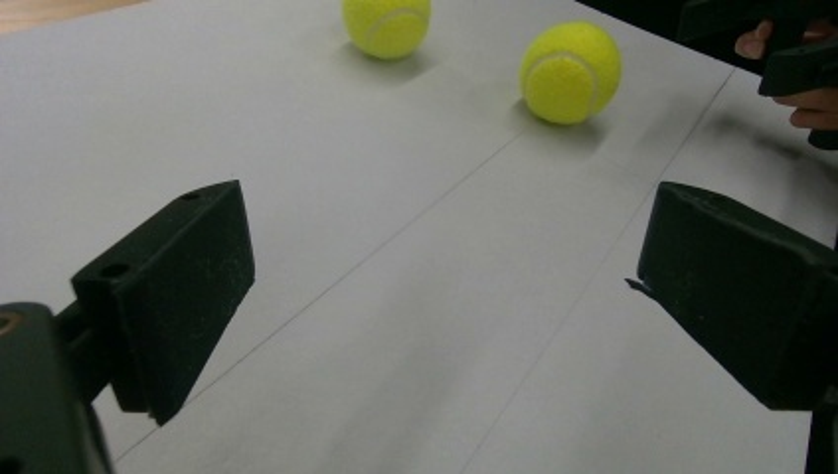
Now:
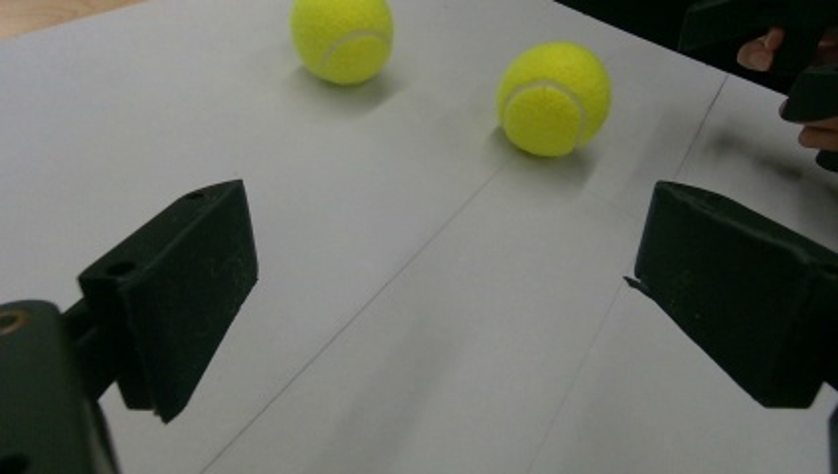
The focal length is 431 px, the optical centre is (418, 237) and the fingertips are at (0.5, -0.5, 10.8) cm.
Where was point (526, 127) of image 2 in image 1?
[545, 94]
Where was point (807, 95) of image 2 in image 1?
[778, 74]
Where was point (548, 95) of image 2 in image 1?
[565, 64]
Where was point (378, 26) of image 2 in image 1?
[418, 6]
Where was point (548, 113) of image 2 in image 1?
[564, 80]
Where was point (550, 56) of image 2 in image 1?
[568, 31]
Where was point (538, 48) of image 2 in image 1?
[558, 26]
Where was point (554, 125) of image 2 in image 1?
[569, 91]
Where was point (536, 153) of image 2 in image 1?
[553, 121]
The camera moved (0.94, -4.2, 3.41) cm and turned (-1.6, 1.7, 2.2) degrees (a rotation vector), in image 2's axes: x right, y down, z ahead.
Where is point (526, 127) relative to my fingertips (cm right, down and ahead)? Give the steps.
Match in image 1: (545, 94)
Lens distortion: small
Without the rotation = (545, 94) rotated by (1.6, -1.7, -2.2) degrees = (527, 77)
Parallax in y = 77 - 127 = -50 px
Pixels from centre = 77 - 237 = -160 px
Depth = (focal length * move down - pixels from centre * move ahead) / parallax = (431 * (-4.2) - (-160) * 3.41) / (-50) = (-1810.2 - (-545.6)) / (-50) = -1264.6 / (-50) = 25.3 cm
Right of the camera = (x - centre x) * depth / focal length = (526 - 418) * 25.3 / 431 = 6.3 cm
Down from the camera = (y - centre y) * depth / focal length = (127 - 237) * 25.3 / 431 = -6.5 cm
Offset = (right, down, depth) - fingertips = (6.3, -6.5, 25.3) - (0.5, -0.5, 10.8) = (5.8, -6.0, 14.5) cm
Between the fingers? no
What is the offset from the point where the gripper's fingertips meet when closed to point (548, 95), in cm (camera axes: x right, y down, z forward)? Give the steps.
Match in image 1: (565, 64)
Lens distortion: small
Without the rotation = (565, 64) rotated by (1.6, -1.7, -2.2) degrees = (546, 46)
Parallax in y = 46 - 95 = -49 px
Pixels from centre = 46 - 237 = -191 px
Depth = (focal length * move down - pixels from centre * move ahead) / parallax = (431 * (-4.2) - (-191) * 3.41) / (-49) = (-1810.2 - (-651.31)) / (-49) = -1158.89 / (-49) = 23.7 cm
Right of the camera = (x - centre x) * depth / focal length = (548 - 418) * 23.7 / 431 = 7.1 cm
Down from the camera = (y - centre y) * depth / focal length = (95 - 237) * 23.7 / 431 = -7.8 cm
Offset = (right, down, depth) - fingertips = (7.1, -7.8, 23.7) - (0.5, -0.5, 10.8) = (6.6, -7.3, 12.9) cm
Between the fingers? no
